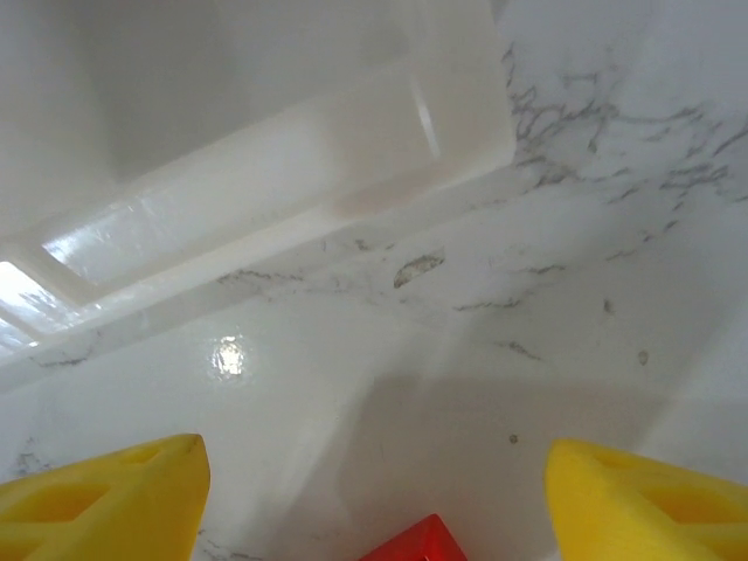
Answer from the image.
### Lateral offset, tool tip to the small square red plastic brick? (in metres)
Right: 0.012 meters.

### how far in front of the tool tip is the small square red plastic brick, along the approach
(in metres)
0.006 meters.

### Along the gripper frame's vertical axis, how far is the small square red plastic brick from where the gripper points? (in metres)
Down: 0.032 meters.

